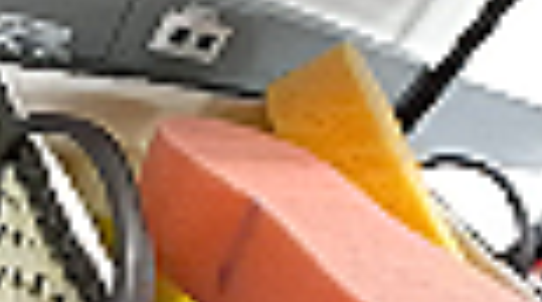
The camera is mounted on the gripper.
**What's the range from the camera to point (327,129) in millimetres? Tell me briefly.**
It's roughly 415 mm from the lens.

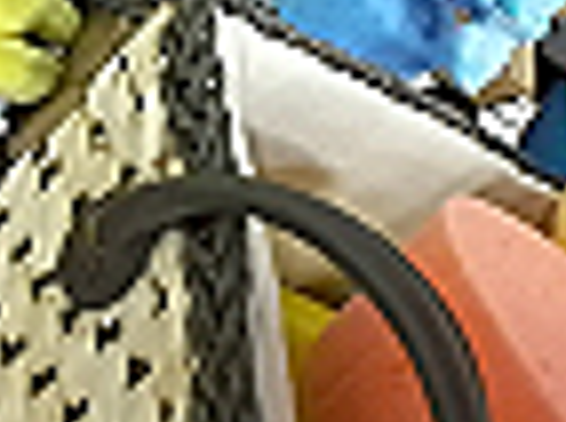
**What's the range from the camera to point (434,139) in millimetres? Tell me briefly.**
It's roughly 373 mm from the lens.

